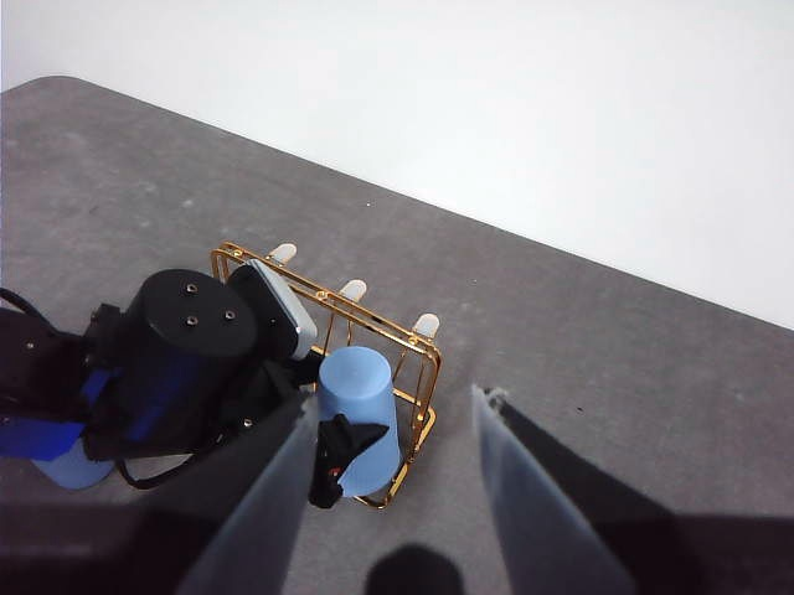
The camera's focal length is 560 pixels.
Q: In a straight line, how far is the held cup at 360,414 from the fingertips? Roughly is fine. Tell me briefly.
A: approx 211mm
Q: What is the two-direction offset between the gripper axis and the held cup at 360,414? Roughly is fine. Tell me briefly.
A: Move the gripper 28mm to the left and 112mm down.
